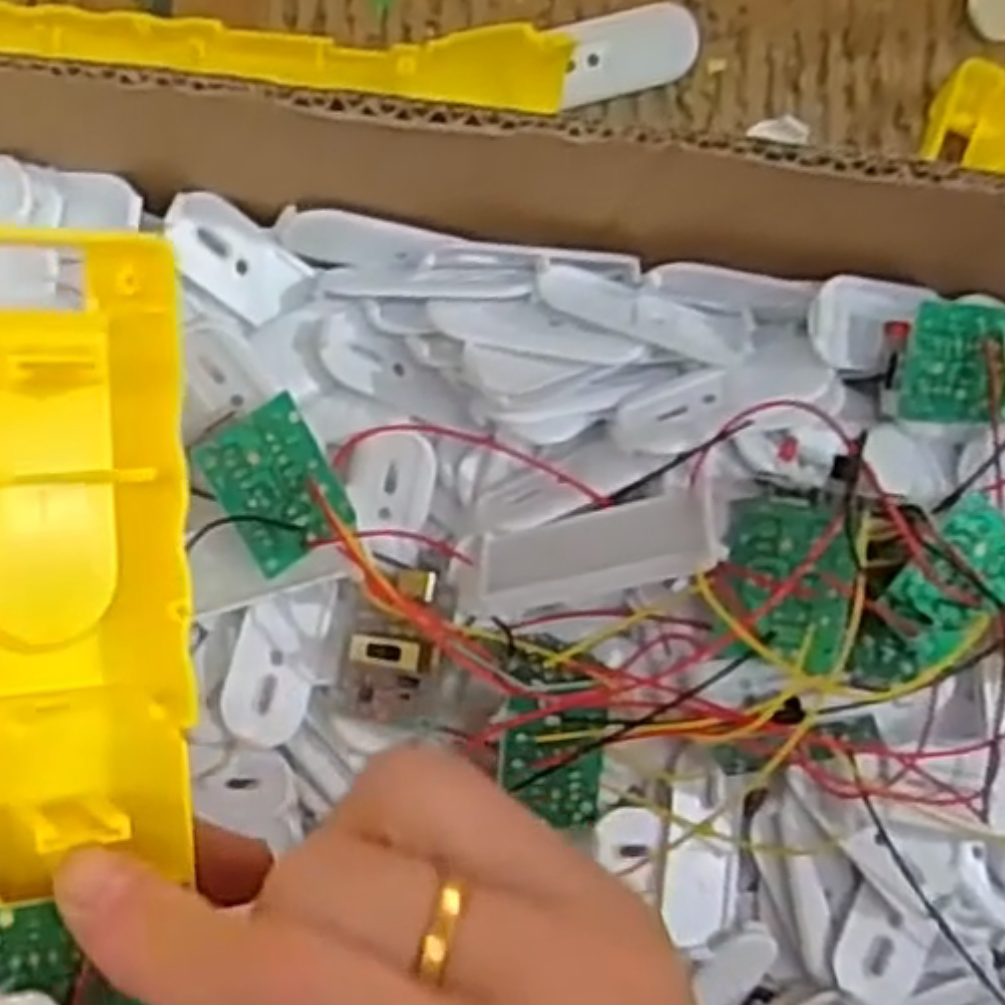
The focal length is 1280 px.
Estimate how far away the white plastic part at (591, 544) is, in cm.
28.4
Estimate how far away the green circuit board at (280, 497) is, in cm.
28.7
